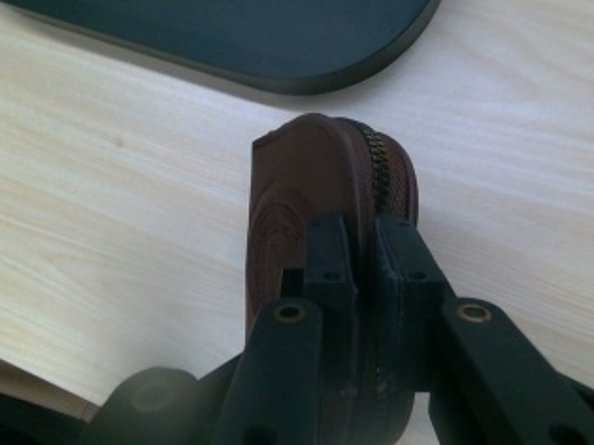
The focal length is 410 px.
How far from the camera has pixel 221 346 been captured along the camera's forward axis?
229 millimetres

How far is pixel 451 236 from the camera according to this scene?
0.660 feet

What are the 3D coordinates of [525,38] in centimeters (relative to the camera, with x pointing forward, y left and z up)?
(18.8, -10.9, 8.8)

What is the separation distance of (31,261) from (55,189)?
0.153 ft

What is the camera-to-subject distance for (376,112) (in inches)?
8.10

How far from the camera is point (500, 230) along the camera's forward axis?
19.6 cm

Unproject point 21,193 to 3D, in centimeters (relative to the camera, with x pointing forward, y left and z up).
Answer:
(25.5, 16.5, 1.8)

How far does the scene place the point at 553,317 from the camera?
0.629 ft

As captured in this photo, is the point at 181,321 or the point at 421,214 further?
the point at 181,321

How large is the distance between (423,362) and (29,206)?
25.8 centimetres

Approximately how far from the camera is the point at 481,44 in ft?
0.632

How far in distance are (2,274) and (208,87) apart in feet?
0.564

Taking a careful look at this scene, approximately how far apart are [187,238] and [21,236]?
4.26 inches

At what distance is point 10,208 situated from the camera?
0.842 ft

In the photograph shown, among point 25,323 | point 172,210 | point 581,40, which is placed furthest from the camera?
point 25,323

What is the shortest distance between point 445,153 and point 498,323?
148 millimetres

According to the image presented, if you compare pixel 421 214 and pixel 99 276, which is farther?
pixel 99 276

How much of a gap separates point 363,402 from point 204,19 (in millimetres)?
209

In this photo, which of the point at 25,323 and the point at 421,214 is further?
the point at 25,323

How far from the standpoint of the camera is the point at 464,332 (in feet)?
0.212

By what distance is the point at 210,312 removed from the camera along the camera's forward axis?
0.755 ft

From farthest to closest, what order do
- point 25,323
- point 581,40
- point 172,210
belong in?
point 25,323 → point 172,210 → point 581,40

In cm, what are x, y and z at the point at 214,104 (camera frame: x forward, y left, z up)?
(22.5, 4.5, 6.4)
